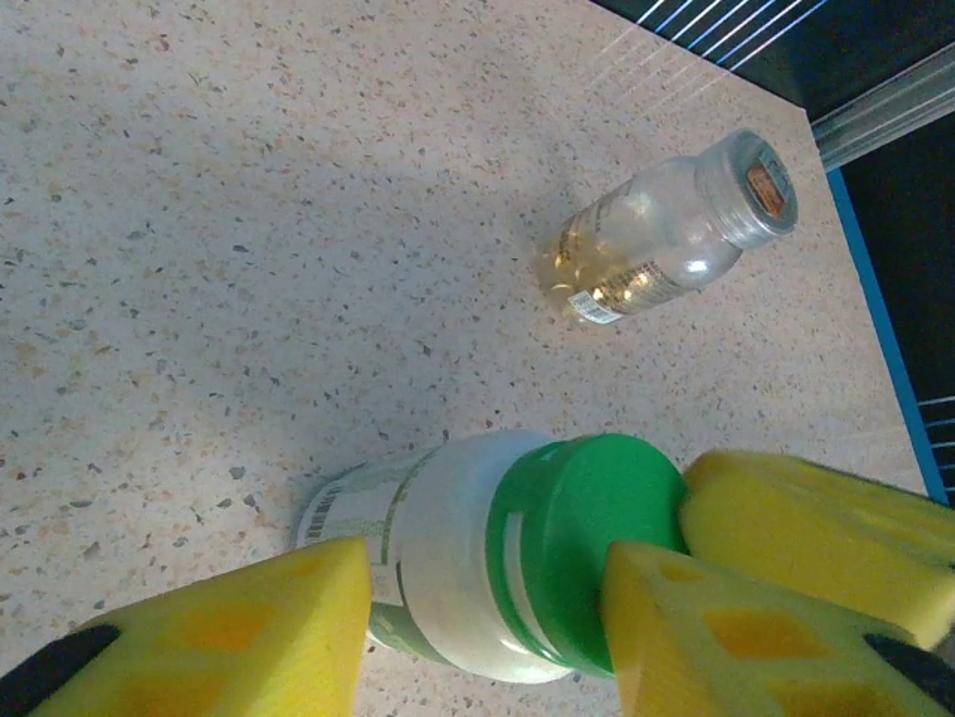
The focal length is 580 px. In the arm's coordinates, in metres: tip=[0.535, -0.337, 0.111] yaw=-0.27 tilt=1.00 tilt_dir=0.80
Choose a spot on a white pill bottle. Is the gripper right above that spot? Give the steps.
White pill bottle: at (433, 560)
Going straight down, the gripper lands at: (368, 571)
Offset right in the image ~ 0.006 m
Offset up in the image ~ 0.003 m
Image right, in the arm's axes = (cos(yaw), sin(yaw)) = (cos(-0.27), sin(-0.27)) = (0.964, -0.267)
Image up, in the arm's axes = (-sin(yaw), cos(yaw)) = (0.267, 0.964)
Move = offset right * image right + offset up * image up = 0.006 * (0.964, -0.267) + 0.003 * (0.267, 0.964) = (0.007, 0.001) m
Goal = tip + move = (0.535, -0.337) + (0.007, 0.001) = (0.542, -0.336) m
Length of the move = sqrt(0.007**2 + 0.001**2) = 0.007 m
Lined up (within 0.02 m)? 0.007 < 0.02, so yes
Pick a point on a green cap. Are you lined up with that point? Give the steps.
Green cap: at (599, 525)
Going straight down, the gripper lands at: (368, 571)
Offset right in the image ~ 0.018 m
Offset up in the image ~ 0.008 m
Image right, in the arm's axes = (cos(yaw), sin(yaw)) = (cos(-0.27), sin(-0.27)) = (0.964, -0.267)
Image up, in the arm's axes = (-sin(yaw), cos(yaw)) = (0.267, 0.964)
Move = offset right * image right + offset up * image up = 0.018 * (0.964, -0.267) + 0.008 * (0.267, 0.964) = (0.019, 0.003) m
Goal = tip + move = (0.535, -0.337) + (0.019, 0.003) = (0.554, -0.334) m
Length of the move = sqrt(0.019**2 + 0.003**2) = 0.019 m
Lined up (within 0.02 m)? 0.019 < 0.02, so yes
